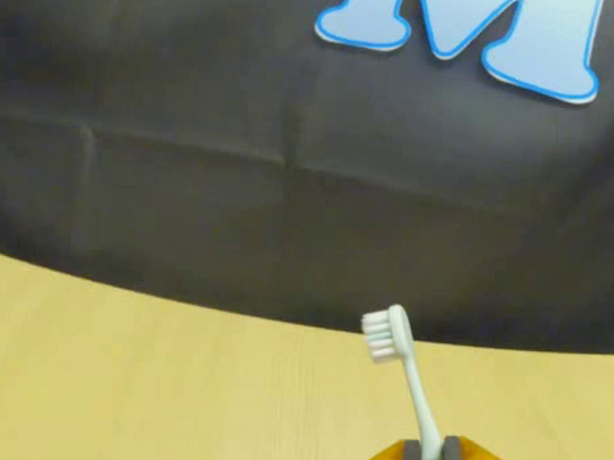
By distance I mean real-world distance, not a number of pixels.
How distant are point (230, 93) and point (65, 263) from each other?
447mm

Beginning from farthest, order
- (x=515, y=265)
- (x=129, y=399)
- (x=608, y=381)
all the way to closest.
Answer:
(x=515, y=265), (x=608, y=381), (x=129, y=399)

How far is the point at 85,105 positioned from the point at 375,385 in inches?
25.62

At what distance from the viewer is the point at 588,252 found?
637 mm

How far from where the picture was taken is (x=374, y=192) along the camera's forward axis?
24.85 inches

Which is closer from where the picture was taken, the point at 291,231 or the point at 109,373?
the point at 109,373

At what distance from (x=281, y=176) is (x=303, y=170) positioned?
0.03 metres

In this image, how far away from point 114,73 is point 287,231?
0.41m

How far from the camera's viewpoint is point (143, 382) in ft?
1.39

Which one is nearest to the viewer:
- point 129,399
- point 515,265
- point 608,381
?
point 129,399

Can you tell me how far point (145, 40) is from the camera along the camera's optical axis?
580 millimetres

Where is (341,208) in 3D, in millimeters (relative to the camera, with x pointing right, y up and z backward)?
(51, 36, -642)

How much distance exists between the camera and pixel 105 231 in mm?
673

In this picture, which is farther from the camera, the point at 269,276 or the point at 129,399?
the point at 269,276

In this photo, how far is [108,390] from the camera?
40.0cm

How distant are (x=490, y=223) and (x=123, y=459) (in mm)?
626

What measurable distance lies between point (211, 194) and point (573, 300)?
67.7 cm

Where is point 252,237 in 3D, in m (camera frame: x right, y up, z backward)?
(-0.086, -0.013, -0.663)

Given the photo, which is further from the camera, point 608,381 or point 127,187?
point 127,187

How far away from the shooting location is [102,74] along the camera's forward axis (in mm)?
598

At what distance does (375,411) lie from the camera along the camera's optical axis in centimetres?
43.0

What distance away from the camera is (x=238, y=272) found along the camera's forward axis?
68.2 centimetres

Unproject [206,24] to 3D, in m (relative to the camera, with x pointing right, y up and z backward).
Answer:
(-0.176, 0.348, -0.570)
